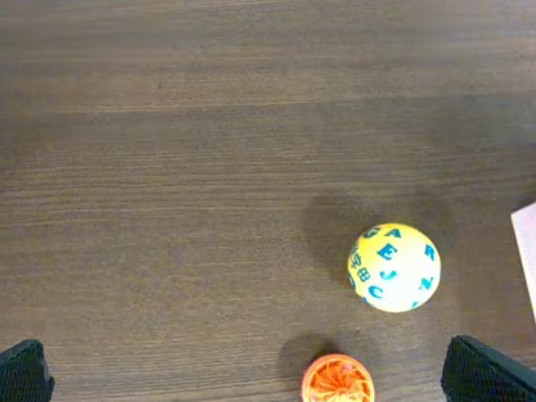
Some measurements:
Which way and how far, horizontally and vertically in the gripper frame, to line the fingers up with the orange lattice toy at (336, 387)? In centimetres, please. Right: 6.0 centimetres / down: 17.1 centimetres.
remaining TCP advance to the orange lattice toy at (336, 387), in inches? Around 5.6 inches.
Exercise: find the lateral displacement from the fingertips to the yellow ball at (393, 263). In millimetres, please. Right: 98 millimetres.
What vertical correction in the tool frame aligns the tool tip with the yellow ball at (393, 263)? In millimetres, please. Down: 86 millimetres.
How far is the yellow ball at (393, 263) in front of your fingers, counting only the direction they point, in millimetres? Around 174 millimetres.
